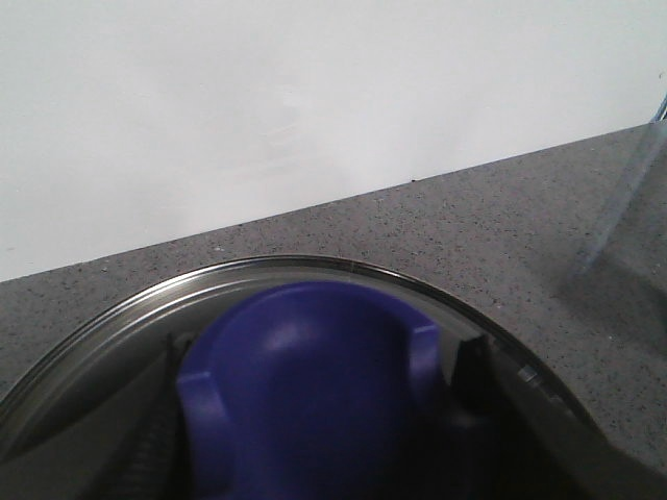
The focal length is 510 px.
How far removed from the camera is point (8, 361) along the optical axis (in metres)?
0.31

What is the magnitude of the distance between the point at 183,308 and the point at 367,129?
0.936 ft

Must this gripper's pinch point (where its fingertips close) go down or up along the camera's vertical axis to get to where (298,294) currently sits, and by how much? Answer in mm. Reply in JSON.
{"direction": "up", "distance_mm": 18}

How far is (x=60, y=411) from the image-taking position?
0.14 metres

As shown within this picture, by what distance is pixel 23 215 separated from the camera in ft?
1.07

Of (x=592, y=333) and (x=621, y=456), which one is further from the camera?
(x=592, y=333)

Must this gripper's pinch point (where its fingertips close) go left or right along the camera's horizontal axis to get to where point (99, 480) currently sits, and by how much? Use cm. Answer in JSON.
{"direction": "left", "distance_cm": 2.8}

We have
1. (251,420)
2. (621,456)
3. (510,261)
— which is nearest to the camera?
(621,456)

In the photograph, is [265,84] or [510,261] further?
[510,261]

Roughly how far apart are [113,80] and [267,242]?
0.16 metres

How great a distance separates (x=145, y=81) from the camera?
0.31 metres

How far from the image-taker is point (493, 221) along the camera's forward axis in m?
0.46

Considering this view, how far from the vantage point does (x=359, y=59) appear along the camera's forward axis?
0.37 meters

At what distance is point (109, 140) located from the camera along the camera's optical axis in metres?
0.32

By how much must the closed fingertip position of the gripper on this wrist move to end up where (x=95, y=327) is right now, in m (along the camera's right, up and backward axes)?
(-0.072, 0.003, -0.041)

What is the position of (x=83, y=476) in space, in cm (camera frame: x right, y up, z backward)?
(-3.0, -3.0, -6.3)

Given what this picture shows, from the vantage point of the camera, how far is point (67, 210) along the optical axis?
34.0 cm

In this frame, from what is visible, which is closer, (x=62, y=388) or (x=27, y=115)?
(x=62, y=388)

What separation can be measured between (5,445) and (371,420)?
0.320 feet

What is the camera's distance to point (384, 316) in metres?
0.11

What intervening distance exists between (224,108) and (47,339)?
0.604 ft

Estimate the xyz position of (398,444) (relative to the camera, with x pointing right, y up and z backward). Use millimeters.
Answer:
(13, -42, -101)

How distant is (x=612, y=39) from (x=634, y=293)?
248mm

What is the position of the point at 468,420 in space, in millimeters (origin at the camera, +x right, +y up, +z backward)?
(26, -37, -101)

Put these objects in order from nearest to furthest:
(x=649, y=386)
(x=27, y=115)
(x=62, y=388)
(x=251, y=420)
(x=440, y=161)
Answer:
(x=251, y=420)
(x=62, y=388)
(x=27, y=115)
(x=649, y=386)
(x=440, y=161)

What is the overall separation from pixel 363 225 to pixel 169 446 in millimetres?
354

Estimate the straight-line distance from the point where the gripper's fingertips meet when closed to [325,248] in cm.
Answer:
29.2
